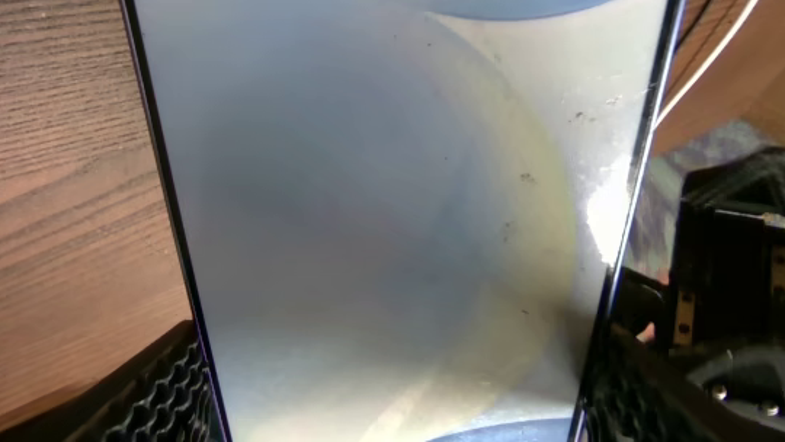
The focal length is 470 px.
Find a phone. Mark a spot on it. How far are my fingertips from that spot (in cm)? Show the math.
Where the fingertips would meet: pixel (374, 348), depth ≈ 9.5 cm
Phone: pixel (401, 70), depth ≈ 6.7 cm
Ahead = object depth - fingertip depth = 6.7 - 9.5 = -2.8 cm
Right of the fingertips ≈ 0.4 cm
Down from the fingertips ≈ -4.9 cm
Distance = √(ahead² + right² + down²) = √((-2.8)² + 0.4² + (-4.9)²) = 5.7 cm
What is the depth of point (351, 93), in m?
0.069
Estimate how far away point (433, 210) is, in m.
0.076
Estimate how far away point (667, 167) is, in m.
0.859
